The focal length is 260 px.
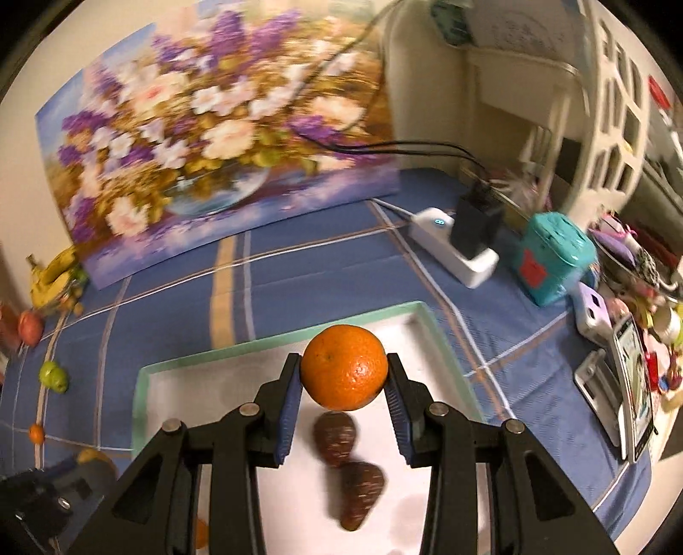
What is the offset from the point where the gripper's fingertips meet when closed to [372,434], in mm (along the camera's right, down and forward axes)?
(25, 78, 60)

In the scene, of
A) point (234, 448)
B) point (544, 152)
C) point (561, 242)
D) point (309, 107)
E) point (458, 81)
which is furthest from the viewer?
point (544, 152)

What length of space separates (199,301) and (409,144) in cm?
43.1

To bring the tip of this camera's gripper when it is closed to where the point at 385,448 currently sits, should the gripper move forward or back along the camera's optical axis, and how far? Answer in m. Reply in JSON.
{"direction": "forward", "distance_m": 0.051}

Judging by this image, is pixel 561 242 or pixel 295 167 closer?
pixel 561 242

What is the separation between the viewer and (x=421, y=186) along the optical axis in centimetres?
43.0

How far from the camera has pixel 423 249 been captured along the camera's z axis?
323 millimetres

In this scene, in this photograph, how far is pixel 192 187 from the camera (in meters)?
0.317

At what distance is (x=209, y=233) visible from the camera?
36.5 centimetres

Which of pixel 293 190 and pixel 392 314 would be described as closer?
pixel 392 314

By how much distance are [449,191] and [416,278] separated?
23.2cm

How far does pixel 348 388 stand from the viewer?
98 mm

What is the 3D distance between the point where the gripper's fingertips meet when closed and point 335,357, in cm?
3.0

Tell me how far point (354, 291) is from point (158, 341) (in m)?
0.247

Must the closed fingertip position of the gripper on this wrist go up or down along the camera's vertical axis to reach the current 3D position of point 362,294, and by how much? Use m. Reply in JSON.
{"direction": "up", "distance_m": 0.035}

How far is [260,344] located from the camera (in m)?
0.226

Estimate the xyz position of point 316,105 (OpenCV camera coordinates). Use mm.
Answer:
(-33, -261, 297)

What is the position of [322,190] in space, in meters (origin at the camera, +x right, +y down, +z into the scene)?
(-0.026, -0.155, 0.377)

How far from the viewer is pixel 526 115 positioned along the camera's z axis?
262 mm

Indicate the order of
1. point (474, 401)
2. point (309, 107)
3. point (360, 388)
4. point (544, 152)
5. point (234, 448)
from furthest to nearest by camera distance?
point (544, 152)
point (309, 107)
point (474, 401)
point (360, 388)
point (234, 448)

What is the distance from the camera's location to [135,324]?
28.1cm

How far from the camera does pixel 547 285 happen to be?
227 millimetres

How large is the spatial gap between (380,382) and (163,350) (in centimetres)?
27.2

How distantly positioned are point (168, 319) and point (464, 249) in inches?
14.37

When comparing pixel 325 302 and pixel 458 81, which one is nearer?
pixel 325 302

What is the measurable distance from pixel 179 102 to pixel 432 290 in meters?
0.416

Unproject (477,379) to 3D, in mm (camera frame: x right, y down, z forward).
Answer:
(125, 79, 207)
